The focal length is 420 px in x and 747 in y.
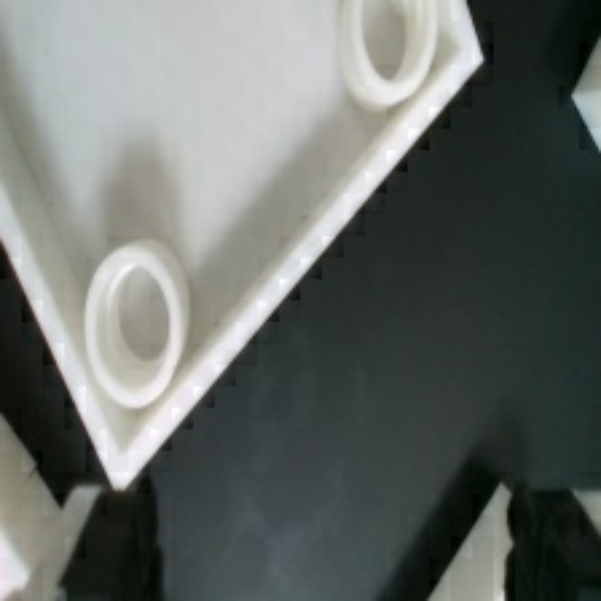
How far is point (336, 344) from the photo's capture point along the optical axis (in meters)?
0.191

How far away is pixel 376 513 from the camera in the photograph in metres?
0.199

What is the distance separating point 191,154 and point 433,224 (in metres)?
0.108

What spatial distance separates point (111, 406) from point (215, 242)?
0.176ft

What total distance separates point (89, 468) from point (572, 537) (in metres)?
0.174

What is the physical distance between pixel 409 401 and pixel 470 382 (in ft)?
0.102

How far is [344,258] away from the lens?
188mm

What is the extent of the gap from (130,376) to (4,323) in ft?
0.183

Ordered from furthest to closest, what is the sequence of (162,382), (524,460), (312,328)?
(524,460) → (312,328) → (162,382)

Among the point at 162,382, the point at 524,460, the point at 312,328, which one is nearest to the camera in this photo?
the point at 162,382

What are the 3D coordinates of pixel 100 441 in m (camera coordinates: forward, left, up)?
(0.154, 0.074, -0.030)

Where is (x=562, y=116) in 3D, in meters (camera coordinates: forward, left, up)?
(0.200, -0.121, 0.047)

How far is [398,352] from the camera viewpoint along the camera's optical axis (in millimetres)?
196

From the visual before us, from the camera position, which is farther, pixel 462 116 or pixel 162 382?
pixel 462 116

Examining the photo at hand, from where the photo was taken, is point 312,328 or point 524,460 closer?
point 312,328

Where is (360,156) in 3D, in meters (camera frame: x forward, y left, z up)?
(0.184, -0.024, 0.034)

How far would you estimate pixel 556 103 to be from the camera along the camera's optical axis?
7.84 inches

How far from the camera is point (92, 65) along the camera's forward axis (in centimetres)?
16.6

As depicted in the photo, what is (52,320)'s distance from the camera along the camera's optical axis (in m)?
0.149

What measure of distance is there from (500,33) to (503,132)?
0.082 ft

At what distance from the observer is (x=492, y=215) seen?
199 mm

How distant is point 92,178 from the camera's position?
169 mm
